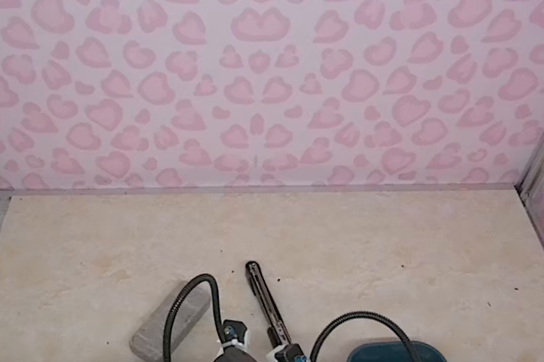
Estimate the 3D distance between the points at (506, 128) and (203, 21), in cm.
65.7
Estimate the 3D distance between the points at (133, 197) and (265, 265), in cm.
33.7
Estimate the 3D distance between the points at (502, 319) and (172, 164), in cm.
71.6
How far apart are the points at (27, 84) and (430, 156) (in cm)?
83.5
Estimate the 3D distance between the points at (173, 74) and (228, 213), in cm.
30.9
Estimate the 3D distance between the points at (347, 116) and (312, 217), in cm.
21.8
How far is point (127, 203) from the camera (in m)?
1.23
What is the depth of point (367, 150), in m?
1.20
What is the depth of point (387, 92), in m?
1.09
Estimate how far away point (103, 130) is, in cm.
114.8
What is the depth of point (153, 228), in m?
1.17
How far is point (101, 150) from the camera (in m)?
1.19
